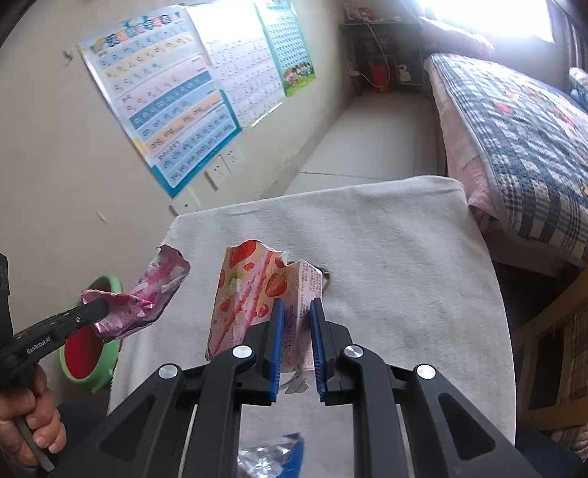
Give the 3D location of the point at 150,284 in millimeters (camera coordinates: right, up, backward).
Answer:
(-133, -41, -189)

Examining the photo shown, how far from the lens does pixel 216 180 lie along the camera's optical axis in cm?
79.4

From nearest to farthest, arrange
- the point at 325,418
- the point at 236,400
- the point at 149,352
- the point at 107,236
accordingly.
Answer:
the point at 236,400 < the point at 325,418 < the point at 149,352 < the point at 107,236

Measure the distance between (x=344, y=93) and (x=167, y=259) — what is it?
6.359ft

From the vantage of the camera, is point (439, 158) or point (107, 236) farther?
point (439, 158)

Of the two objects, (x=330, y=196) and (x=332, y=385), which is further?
(x=330, y=196)

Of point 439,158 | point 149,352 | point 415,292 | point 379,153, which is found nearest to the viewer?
point 415,292

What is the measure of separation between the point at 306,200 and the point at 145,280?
26.1 cm

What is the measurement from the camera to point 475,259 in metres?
0.228

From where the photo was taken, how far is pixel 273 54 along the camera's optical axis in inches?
34.24

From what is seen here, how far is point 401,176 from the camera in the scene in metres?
1.018

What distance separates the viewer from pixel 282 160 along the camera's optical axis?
43.72 inches

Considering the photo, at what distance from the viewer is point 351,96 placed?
1.778 meters

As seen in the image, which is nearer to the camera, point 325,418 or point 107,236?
point 325,418

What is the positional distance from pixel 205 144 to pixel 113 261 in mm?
470

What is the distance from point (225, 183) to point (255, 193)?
0.606 ft

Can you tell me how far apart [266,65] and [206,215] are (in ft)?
2.793

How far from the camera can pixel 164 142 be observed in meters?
0.577

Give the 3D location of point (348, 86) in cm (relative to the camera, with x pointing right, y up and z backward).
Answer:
(45.4, 130.1, -168.1)

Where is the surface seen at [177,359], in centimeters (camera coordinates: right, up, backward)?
(-15.3, -15.6, -25.5)

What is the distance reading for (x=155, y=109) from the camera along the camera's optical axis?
51.8cm

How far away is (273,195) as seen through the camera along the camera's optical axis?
43.23 inches

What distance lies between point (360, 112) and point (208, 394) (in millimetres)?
1901
